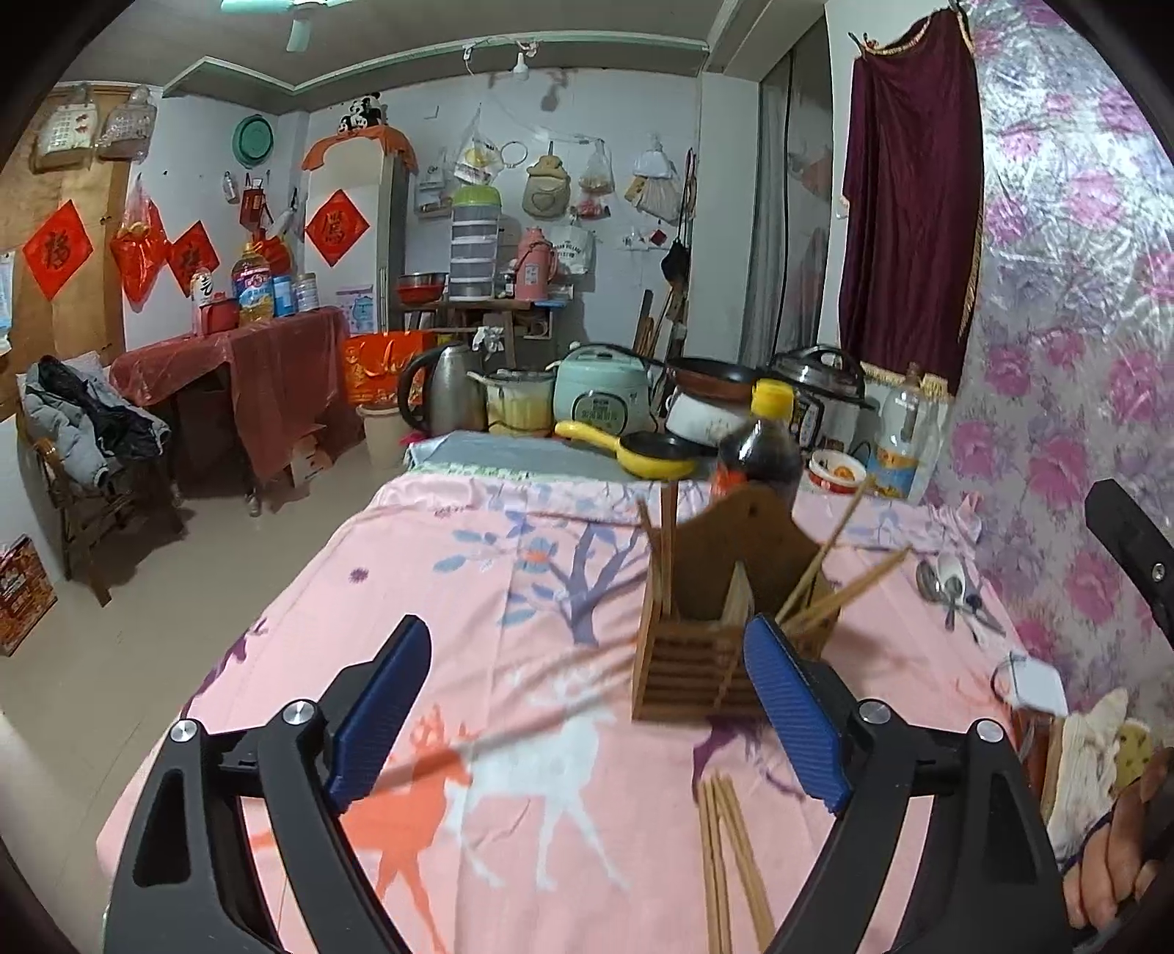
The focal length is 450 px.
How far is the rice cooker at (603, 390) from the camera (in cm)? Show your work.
Physical size ≈ 20.5 cm
Edges: (555, 390), (649, 390)
Size in pixels = 649 - 555 = 94 px
Distance from the camera = focal length × physical size / size in pixels = 450 × 20.5 / 94 = 98.1 cm
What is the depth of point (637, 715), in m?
0.349
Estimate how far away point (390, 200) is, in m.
1.868
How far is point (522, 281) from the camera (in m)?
1.959
